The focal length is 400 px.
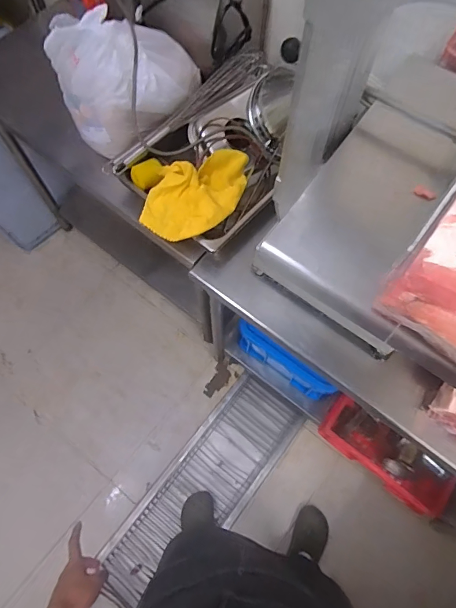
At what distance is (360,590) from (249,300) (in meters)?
1.189

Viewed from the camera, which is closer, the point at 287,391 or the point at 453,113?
the point at 453,113

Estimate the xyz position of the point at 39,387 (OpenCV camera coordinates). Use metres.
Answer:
(-0.806, 0.357, 1.697)

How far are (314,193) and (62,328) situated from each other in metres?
1.556

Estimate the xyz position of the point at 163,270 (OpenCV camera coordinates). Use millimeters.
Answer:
(-280, -145, 1729)

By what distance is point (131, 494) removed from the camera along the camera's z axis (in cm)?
154.2

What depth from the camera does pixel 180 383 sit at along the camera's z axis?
5.546ft

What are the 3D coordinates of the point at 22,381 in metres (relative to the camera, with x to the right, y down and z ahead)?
(-0.880, 0.331, 1.706)

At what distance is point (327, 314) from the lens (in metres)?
0.853

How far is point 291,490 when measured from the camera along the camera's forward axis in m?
1.532

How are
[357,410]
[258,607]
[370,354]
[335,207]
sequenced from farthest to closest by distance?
1. [357,410]
2. [370,354]
3. [335,207]
4. [258,607]

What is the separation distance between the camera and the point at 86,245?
1.972m

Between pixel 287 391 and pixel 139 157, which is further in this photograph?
pixel 287 391

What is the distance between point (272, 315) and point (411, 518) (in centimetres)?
103.4

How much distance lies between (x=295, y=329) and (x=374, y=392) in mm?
208

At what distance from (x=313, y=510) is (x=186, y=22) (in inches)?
62.67

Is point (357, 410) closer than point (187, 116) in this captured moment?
No

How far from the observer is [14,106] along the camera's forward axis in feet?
4.535

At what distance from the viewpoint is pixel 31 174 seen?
167.5 centimetres

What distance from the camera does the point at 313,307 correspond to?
85.9 centimetres

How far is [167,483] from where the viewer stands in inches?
61.71

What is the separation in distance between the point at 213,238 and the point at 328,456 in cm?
107.1

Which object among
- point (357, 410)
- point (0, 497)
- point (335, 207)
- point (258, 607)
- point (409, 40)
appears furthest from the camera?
point (0, 497)
